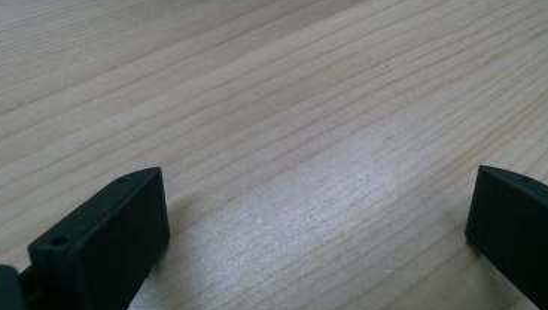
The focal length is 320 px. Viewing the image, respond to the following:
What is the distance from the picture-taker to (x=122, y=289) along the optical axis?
2.55 inches

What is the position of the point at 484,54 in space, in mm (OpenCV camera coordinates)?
(83, -39, 125)

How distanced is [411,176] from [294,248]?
0.044m

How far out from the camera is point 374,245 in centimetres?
9.2

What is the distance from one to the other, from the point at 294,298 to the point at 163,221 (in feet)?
0.131

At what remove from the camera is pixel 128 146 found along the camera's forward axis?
0.109 m

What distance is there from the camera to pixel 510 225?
69 mm

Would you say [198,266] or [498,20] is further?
[498,20]

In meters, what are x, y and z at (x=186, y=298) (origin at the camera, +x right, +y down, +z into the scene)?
(-0.023, 0.039, 0.086)

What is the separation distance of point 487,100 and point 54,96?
15.8 centimetres

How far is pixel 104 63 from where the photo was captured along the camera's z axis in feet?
0.415

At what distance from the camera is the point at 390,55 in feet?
0.411

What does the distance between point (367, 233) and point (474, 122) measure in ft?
0.187

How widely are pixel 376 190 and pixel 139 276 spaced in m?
0.070

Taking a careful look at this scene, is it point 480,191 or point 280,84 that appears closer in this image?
point 480,191

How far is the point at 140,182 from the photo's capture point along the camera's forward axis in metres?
0.073

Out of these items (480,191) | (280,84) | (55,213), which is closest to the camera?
(480,191)

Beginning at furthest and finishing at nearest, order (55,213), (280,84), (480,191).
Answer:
1. (280,84)
2. (55,213)
3. (480,191)

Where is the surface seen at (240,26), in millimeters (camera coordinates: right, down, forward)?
(-14, -53, 134)

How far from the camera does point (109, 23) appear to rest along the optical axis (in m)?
0.137

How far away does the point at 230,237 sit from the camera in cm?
9.4

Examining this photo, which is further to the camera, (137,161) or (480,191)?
(137,161)
